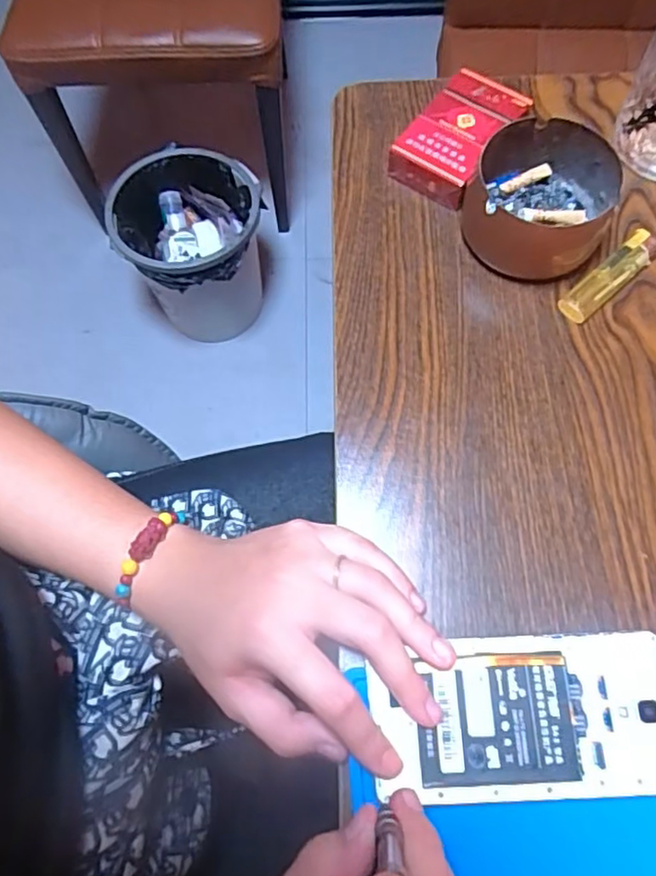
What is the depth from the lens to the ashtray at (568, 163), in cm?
37.5
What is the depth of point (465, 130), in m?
0.397
